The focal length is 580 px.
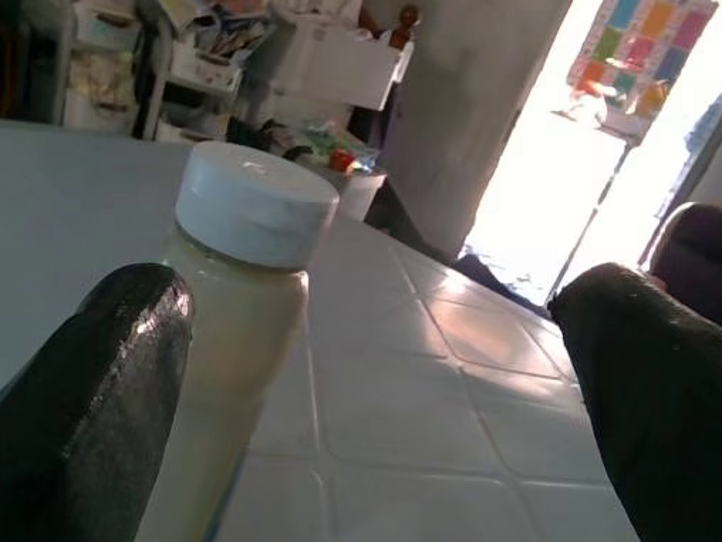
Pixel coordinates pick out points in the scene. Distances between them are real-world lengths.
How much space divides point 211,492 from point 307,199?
0.300 feet

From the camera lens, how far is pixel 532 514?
31.0 cm

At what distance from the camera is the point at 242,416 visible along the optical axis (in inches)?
6.22

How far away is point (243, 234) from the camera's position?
14.0cm

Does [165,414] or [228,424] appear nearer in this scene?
[165,414]

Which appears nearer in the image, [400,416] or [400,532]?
[400,532]

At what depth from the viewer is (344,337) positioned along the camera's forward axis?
0.411 meters

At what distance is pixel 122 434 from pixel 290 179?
9.0 cm

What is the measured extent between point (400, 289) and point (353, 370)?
179 millimetres

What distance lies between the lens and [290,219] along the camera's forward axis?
139 mm

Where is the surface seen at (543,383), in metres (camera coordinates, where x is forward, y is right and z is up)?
(0.470, 0.146, -0.089)

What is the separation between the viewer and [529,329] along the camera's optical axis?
576 mm

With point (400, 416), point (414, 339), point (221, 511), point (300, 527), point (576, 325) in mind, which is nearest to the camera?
point (576, 325)

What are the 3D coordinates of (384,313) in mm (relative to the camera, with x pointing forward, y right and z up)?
(475, 19, -34)

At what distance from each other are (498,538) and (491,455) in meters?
0.067

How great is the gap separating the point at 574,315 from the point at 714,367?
27 millimetres

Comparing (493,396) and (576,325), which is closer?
(576,325)

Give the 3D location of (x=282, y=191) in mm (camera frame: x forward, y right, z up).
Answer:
(140, -19, 19)

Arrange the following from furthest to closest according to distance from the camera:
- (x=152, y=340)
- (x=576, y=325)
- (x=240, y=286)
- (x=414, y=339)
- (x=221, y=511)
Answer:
(x=414, y=339) → (x=221, y=511) → (x=240, y=286) → (x=576, y=325) → (x=152, y=340)

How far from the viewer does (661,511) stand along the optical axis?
76 mm

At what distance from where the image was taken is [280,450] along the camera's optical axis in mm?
277

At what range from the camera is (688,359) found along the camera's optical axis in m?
0.075

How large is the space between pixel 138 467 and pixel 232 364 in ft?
0.243
